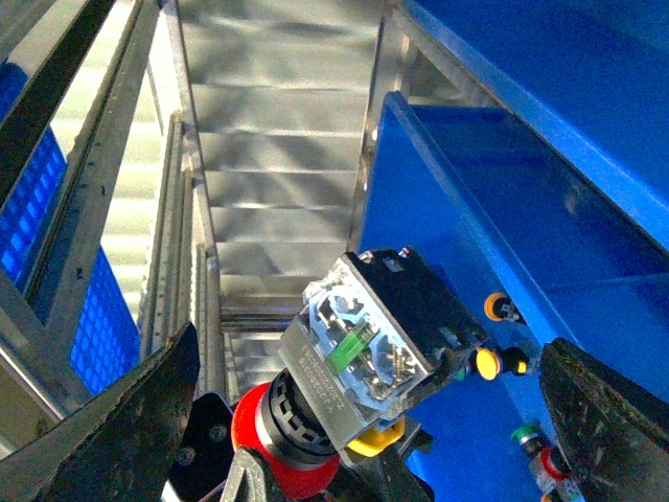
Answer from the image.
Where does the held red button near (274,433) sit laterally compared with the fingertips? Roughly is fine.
My estimate is 3 centimeters left.

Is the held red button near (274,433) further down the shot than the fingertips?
Yes.

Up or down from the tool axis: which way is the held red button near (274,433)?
The gripper should go down.

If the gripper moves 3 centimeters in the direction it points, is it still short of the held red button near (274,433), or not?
Yes

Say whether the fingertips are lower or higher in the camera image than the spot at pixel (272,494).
In the camera image, the fingertips appear higher than the spot at pixel (272,494).

